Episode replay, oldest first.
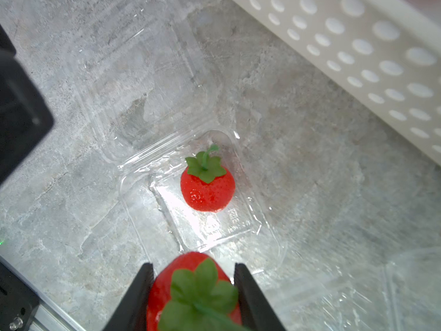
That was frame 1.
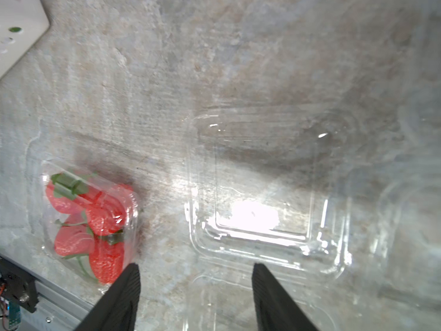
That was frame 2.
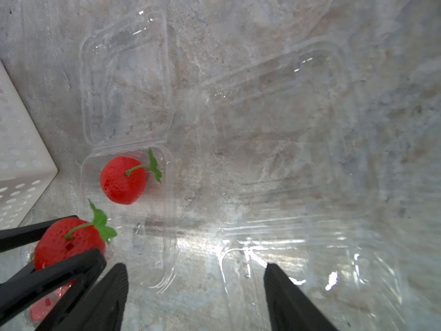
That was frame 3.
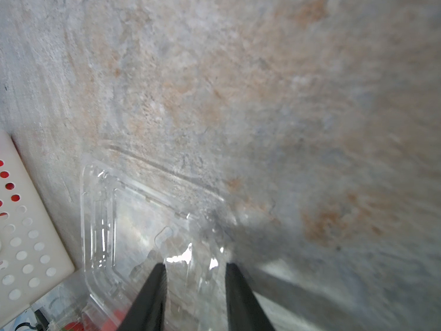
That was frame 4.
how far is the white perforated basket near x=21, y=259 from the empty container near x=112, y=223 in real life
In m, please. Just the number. 0.137
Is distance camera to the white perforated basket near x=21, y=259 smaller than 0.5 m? Yes.
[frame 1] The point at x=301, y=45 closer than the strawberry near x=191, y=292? No.
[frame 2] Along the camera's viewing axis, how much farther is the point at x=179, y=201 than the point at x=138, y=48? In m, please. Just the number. 0.028
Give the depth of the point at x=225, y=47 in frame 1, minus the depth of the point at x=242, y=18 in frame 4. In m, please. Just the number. 0.086
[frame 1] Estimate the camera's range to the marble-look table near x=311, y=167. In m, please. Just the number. 0.161
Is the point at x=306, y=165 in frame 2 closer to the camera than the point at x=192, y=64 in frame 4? No.
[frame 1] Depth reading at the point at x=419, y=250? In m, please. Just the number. 0.161
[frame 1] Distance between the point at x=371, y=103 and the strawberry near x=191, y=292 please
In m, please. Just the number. 0.149
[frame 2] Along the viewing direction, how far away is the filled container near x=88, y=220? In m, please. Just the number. 0.152
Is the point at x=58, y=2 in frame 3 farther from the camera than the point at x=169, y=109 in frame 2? Yes.
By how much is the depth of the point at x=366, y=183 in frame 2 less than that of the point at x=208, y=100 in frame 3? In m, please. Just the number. 0.035
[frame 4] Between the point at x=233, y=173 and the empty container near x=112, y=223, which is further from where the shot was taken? empty container near x=112, y=223
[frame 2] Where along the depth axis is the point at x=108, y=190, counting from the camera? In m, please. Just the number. 0.145
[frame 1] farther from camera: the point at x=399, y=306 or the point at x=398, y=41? point at x=399, y=306
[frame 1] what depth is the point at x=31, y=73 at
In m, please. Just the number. 0.174
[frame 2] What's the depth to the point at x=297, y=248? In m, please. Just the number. 0.153
